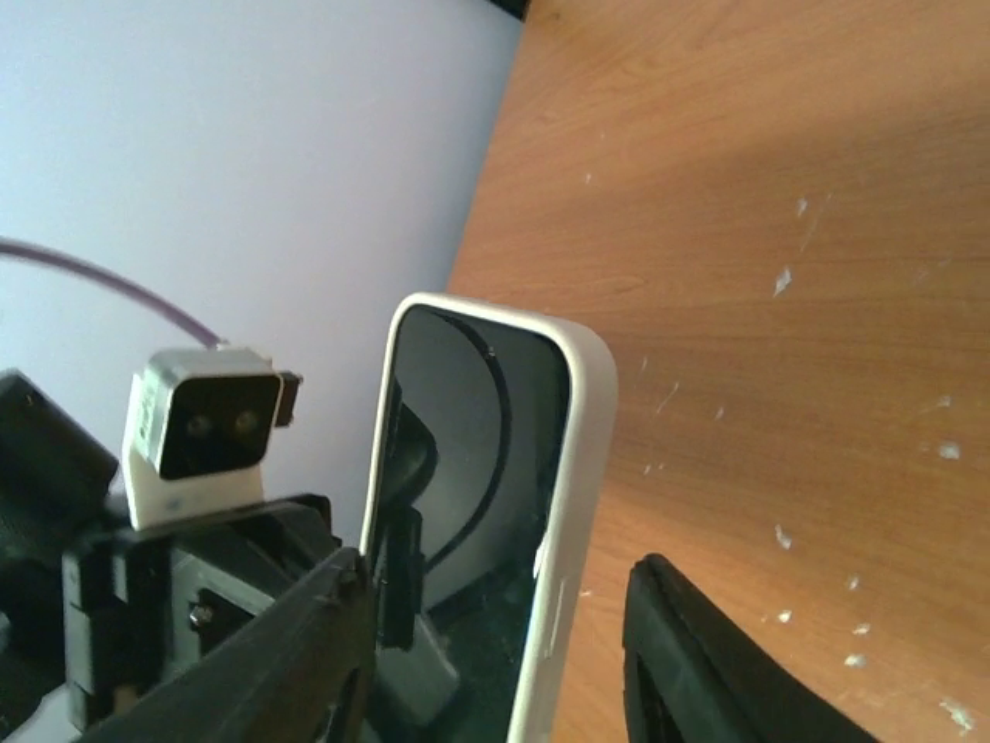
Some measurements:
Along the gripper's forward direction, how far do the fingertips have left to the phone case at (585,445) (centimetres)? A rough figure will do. Still 3 centimetres.
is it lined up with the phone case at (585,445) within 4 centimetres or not yes
